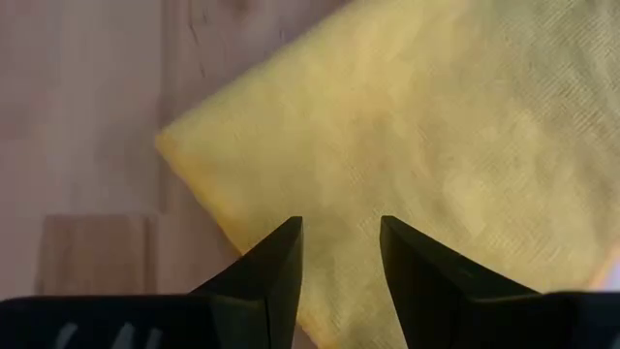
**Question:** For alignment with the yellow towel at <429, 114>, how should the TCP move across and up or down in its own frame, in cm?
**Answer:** right: 4.0 centimetres; up: 3.3 centimetres

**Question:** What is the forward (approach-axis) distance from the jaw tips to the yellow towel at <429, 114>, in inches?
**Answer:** approximately 1.6 inches

